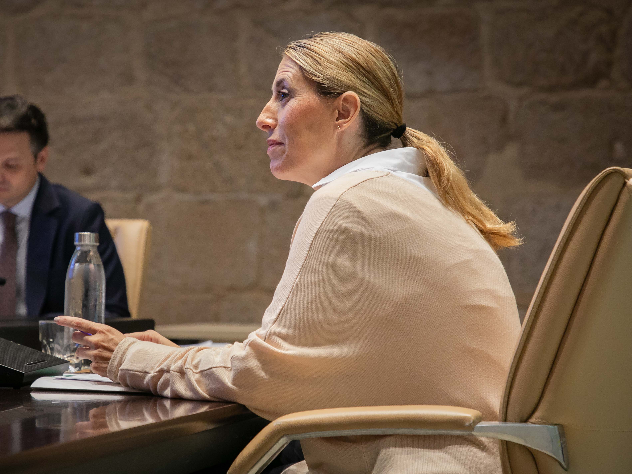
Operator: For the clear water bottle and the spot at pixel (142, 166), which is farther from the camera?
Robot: The spot at pixel (142, 166).
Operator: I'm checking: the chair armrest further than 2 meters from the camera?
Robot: No.
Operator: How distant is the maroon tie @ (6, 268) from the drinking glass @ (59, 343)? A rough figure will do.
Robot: 0.8 meters.
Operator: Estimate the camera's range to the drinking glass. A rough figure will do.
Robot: 1.8 meters.
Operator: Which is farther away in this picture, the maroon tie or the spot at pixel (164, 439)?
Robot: The maroon tie.
